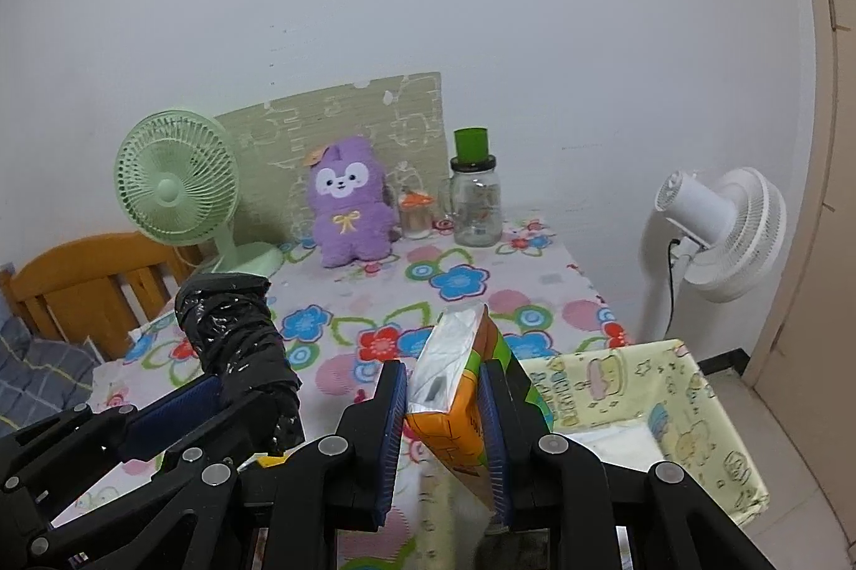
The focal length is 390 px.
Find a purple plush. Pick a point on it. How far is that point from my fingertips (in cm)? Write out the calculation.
Where the fingertips would meet: pixel (443, 381), depth ≈ 12.9 cm
Purple plush: pixel (355, 221), depth ≈ 59.3 cm
Ahead = object depth - fingertip depth = 59.3 - 12.9 = 46.4 cm
Right of the fingertips ≈ -13.5 cm
Down from the fingertips ≈ -12.2 cm
Distance = √(ahead² + right² + down²) = √(46.4² + (-13.5)² + (-12.2)²) = 49.8 cm
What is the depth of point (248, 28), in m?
0.522
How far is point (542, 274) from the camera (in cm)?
53.0
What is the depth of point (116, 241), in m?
0.644
